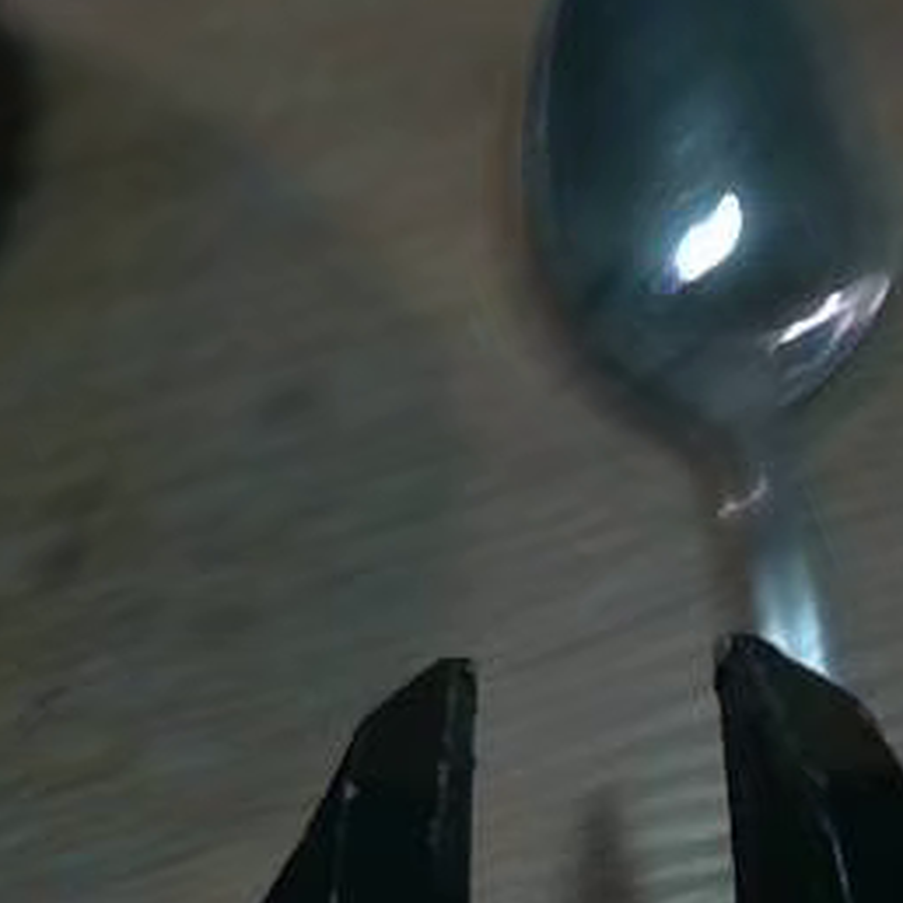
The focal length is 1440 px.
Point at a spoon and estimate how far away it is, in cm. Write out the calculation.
Location: (719, 257)
Endpoints: (579, 347), (881, 208)
Apparent size = √((881 − 579)² + (347 − 208)²) = 332 px
True size ≈ 3.9 cm
Depth = focal length × true size ÷ apparent size = 1440 × 3.9 ÷ 332 = 16.9 cm
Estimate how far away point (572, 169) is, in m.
0.161
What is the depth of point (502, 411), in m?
0.158
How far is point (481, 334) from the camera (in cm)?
16.1
